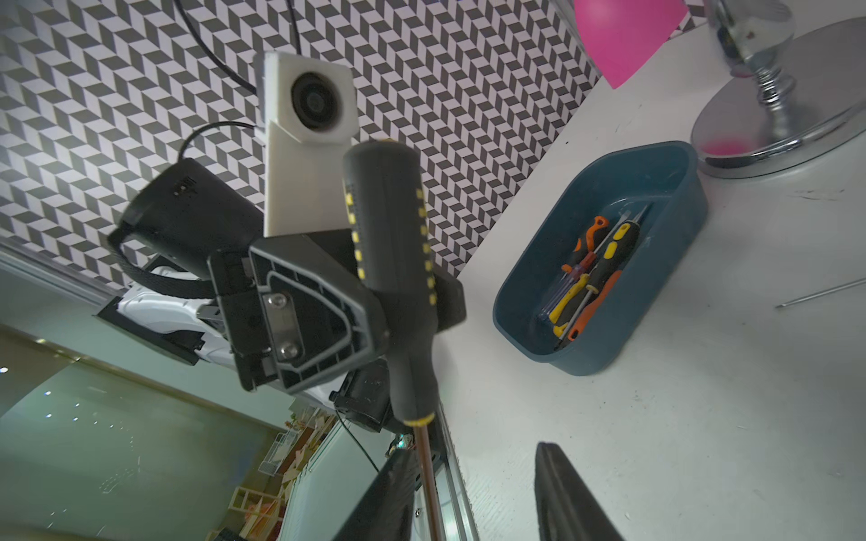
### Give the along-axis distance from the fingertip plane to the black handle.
It's 2.1 cm.

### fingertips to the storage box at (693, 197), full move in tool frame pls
It needs 19.9 cm right, 3.4 cm up and 19.7 cm forward.

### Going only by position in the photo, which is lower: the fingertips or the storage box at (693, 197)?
The fingertips are lower in the photo.

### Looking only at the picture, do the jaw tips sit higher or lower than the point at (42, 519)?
In the picture, the jaw tips appear higher than the point at (42, 519).

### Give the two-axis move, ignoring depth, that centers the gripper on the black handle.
Shift it 1.9 cm left and 6.3 cm up.

